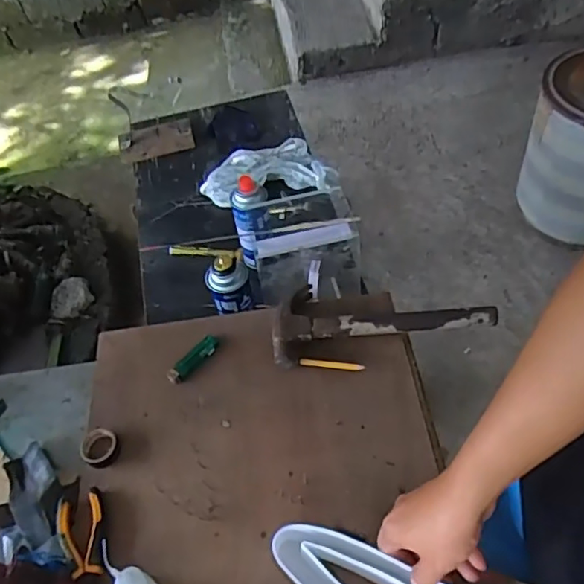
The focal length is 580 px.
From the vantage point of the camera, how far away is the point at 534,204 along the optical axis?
182.1cm

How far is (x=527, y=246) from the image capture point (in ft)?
5.947

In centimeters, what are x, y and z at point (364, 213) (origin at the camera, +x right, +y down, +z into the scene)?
(24.4, -26.4, 195.0)

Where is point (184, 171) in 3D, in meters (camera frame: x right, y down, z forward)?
(-0.245, -0.274, 1.315)

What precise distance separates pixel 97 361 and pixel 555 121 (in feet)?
4.520

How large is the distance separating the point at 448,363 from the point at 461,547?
3.863ft

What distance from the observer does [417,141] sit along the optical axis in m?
2.208

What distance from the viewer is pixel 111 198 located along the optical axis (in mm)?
2135

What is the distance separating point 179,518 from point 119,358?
24.4 centimetres

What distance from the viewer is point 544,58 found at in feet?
8.011

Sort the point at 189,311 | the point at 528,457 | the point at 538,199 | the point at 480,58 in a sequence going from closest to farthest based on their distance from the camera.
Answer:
the point at 528,457
the point at 189,311
the point at 538,199
the point at 480,58

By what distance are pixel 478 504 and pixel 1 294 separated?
149.4 cm

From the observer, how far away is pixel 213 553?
0.623 metres

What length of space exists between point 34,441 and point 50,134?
221.2 centimetres

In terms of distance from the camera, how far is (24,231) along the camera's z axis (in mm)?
1856

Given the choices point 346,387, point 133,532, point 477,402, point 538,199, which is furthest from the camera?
point 538,199

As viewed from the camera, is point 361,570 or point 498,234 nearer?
point 361,570

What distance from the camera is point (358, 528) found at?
620 mm

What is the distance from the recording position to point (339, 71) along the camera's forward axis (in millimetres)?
2442

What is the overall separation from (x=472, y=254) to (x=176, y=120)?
39.13 inches

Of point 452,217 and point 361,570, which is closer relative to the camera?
point 361,570

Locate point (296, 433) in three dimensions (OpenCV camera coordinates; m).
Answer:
(0.005, 0.172, 0.699)

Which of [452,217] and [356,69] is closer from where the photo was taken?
[452,217]
